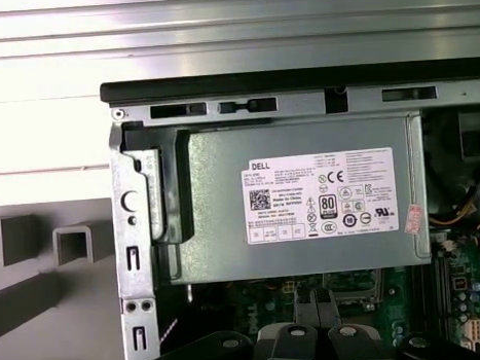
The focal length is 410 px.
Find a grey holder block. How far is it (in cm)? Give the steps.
Location: (5, 241)
Edge pixels: (3, 217), (6, 265)
Span in pixels = √((6 - 3)² + (265 - 217)²) = 48 px
Physical span ≈ 3.8 cm
Distance = focal length × physical span / span in pixels = 410 × 3.8 / 48 = 32.5 cm
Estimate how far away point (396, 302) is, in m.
0.353
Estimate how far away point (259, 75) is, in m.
0.196
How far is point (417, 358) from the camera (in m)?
0.098
